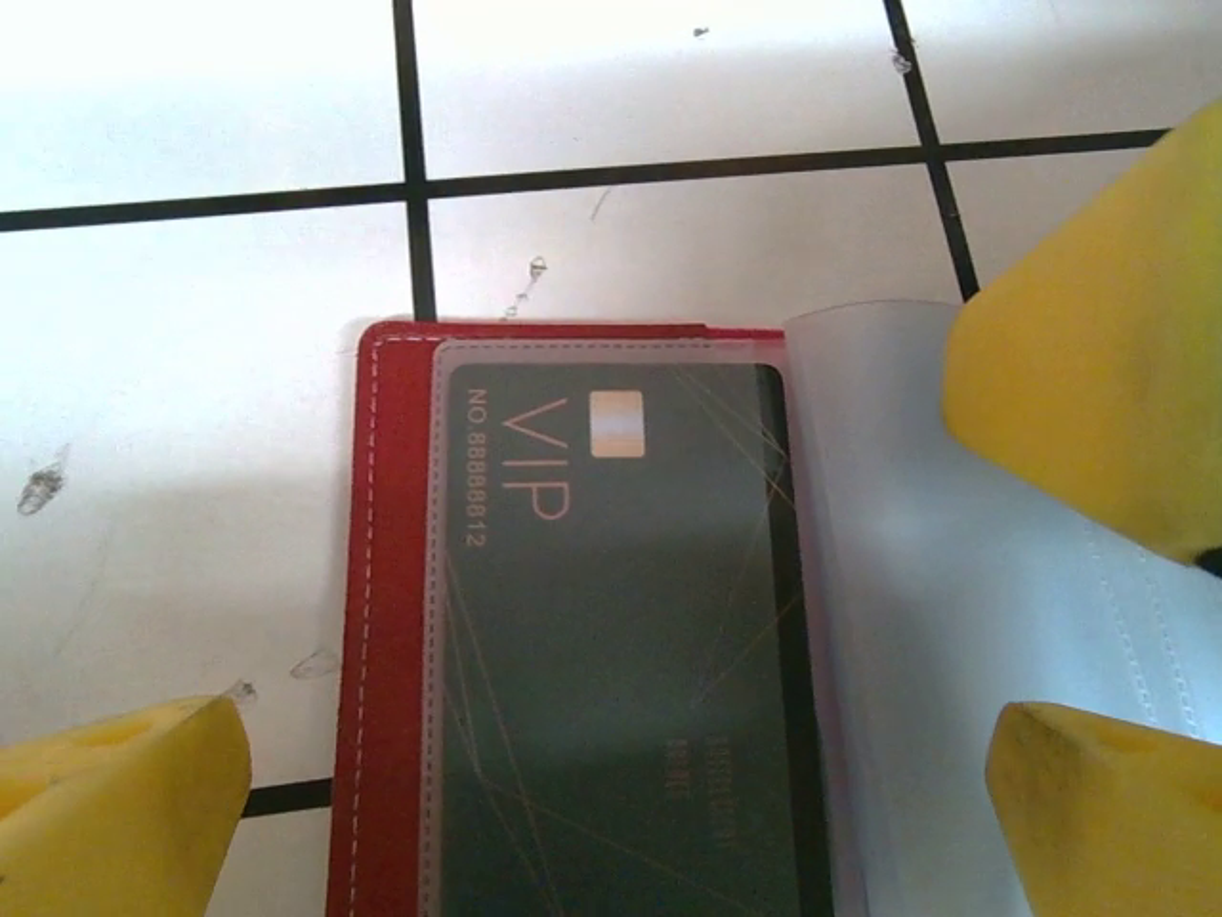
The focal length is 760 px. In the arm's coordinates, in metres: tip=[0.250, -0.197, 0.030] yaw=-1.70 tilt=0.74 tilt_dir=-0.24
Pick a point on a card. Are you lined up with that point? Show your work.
Card: at (611, 652)
Spot straight below the gripper: (607, 729)
Error right in the image ≈ 0.001 m
Error up in the image ≈ 0.011 m
Image right, in the arm's axes = (cos(yaw), sin(yaw)) = (cos(-1.70), sin(-1.70)) = (-0.129, -0.992)
Image up, in the arm's axes = (-sin(yaw), cos(yaw)) = (0.992, -0.129)
Move = error right * image right + error up * image up = 0.001 * (-0.129, -0.992) + 0.011 * (0.992, -0.129) = (0.011, -0.002) m
Goal = tip + move = (0.250, -0.197) + (0.011, -0.002) = (0.261, -0.199) m
Length of the move = sqrt(0.011^2 + (-0.002)^2) = 0.011 m
Lined up (within 0.02 m)? 0.011 < 0.02, so yes
